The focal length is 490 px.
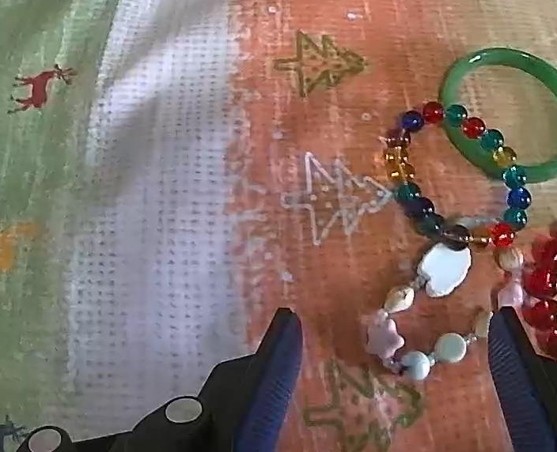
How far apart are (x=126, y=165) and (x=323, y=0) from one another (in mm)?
128

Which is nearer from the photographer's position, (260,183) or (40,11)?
(260,183)

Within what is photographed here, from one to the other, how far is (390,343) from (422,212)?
0.166ft

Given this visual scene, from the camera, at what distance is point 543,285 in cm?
16.4

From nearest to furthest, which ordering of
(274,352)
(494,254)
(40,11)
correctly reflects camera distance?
(274,352)
(494,254)
(40,11)

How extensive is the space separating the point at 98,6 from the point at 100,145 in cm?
9.2

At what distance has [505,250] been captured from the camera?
172 mm

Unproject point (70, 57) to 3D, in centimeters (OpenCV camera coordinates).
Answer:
(-11.0, -8.1, 22.1)

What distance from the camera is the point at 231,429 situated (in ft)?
0.262

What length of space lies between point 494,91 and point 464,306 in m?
0.107

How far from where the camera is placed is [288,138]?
19.8 cm

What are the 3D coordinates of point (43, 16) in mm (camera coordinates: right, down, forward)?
(-139, -111, 234)

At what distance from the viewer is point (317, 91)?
0.208 m

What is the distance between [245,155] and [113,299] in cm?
7.7

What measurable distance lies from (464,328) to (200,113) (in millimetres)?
138

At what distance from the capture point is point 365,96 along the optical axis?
20.6 cm

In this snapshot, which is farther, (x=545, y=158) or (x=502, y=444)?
(x=545, y=158)

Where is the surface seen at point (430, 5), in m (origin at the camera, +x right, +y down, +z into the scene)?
(0.076, -0.117, 0.228)

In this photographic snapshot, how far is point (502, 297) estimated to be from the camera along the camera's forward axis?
0.165 m

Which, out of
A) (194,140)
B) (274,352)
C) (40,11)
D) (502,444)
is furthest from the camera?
(40,11)

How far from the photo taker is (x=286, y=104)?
0.205 metres

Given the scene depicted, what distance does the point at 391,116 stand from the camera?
0.663ft
